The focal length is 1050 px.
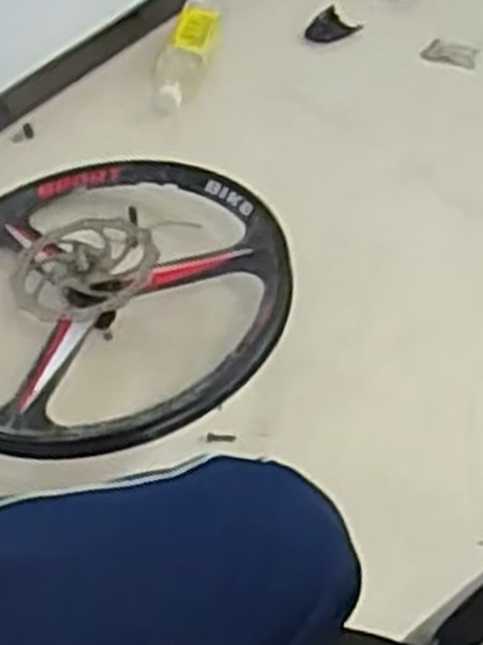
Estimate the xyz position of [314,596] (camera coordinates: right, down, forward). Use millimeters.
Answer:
(37, 137, 515)

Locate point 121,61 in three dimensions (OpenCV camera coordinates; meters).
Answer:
(-0.152, -0.328, 1.370)

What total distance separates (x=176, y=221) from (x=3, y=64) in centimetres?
32.5

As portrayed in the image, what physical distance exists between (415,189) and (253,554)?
799 millimetres

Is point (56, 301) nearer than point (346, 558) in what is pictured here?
No

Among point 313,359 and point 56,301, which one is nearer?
point 56,301

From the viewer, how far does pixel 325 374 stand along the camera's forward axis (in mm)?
1234

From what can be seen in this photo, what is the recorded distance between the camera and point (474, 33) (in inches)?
56.38

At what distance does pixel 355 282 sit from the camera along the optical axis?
1239mm

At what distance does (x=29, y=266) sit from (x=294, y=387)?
0.34 meters

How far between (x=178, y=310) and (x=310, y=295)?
0.513 ft

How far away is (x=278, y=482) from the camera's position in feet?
1.78

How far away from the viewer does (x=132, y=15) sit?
4.722 ft

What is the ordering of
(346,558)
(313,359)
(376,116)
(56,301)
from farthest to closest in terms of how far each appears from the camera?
(376,116)
(313,359)
(56,301)
(346,558)

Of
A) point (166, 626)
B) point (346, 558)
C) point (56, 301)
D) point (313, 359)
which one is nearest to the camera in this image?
point (166, 626)

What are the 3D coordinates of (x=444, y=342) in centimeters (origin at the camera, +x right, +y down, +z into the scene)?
(23.3, 2.4, 121.2)

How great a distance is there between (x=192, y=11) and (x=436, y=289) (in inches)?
19.38

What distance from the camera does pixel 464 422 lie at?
123.4 cm

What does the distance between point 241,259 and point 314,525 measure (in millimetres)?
595

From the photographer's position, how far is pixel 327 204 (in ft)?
4.25

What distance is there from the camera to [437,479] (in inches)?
49.82

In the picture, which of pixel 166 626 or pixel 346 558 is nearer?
pixel 166 626

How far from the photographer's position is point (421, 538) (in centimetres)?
128.7
